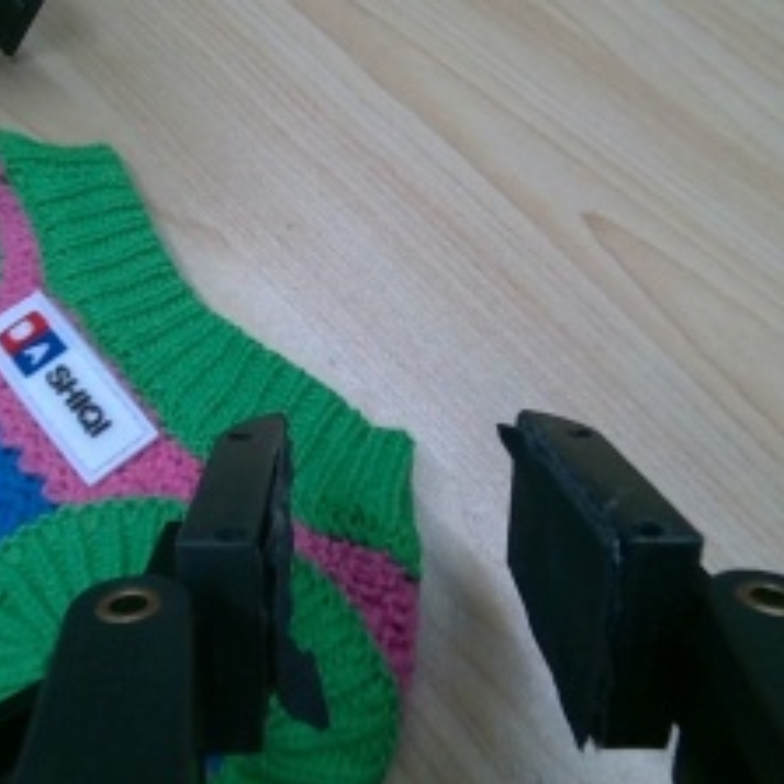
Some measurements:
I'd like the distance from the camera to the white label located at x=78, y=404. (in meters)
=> 0.131
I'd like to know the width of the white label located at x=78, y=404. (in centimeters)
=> 1.4
